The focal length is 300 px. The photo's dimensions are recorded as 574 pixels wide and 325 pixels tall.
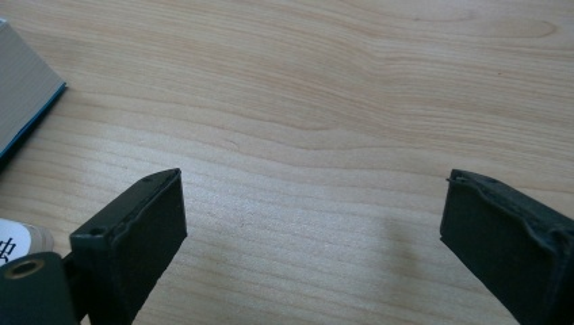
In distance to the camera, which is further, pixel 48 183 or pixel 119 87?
pixel 119 87

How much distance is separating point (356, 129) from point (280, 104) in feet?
0.122

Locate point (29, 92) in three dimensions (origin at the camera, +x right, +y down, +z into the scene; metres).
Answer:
(-0.113, -0.030, 0.128)

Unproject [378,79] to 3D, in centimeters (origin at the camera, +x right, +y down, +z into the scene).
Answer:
(4.6, -4.1, 14.6)

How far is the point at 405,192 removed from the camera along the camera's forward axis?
0.122 m

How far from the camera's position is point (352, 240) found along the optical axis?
11.4 cm

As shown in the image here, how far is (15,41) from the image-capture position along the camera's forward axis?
0.119 metres

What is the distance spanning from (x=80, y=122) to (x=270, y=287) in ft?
0.380

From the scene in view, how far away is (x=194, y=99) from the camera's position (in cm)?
14.2

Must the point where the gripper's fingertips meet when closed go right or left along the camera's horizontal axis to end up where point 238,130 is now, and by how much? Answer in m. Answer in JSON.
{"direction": "left", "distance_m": 0.031}

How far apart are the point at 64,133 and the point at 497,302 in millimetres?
193

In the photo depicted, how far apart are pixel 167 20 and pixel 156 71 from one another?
36 mm

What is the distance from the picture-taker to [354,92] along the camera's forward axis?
0.468 ft

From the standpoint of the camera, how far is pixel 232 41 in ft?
0.516

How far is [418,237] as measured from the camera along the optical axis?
11.4 centimetres

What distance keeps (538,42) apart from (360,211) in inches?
5.38

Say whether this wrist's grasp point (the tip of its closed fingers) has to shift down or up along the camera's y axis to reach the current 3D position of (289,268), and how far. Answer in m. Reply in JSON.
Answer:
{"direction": "down", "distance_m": 0.033}

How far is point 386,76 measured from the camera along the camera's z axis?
0.146m

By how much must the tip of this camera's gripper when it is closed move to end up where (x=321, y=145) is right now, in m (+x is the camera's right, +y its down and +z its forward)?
(0.007, -0.014, 0.019)

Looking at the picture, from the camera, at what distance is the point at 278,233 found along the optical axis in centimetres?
11.6

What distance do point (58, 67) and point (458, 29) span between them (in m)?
0.214

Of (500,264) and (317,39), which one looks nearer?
(500,264)

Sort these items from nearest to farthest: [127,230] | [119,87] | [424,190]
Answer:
[127,230] → [424,190] → [119,87]

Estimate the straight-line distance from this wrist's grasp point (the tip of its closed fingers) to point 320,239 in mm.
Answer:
24

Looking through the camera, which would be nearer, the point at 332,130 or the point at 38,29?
the point at 332,130

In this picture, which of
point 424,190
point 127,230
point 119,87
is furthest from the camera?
point 119,87

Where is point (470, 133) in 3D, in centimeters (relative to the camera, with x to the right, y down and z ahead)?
(8.3, -1.3, 13.3)
